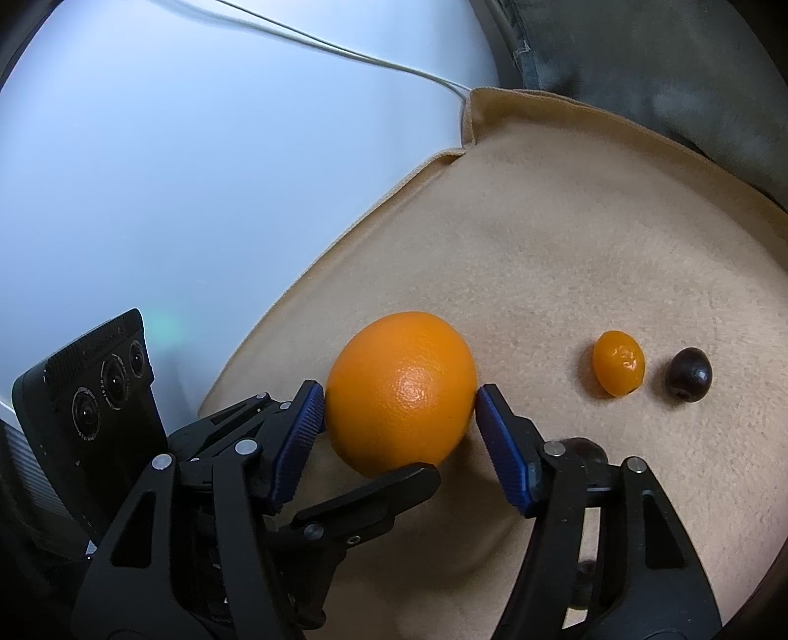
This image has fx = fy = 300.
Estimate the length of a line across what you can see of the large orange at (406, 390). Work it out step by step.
Physical size ≈ 6.2 cm
Opposite edges: (325, 406), (476, 378)
Size in the image = √((476 - 325)² + (406 - 378)²) = 154 px
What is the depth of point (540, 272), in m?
0.148
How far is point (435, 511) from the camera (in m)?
0.119
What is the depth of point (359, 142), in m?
0.194
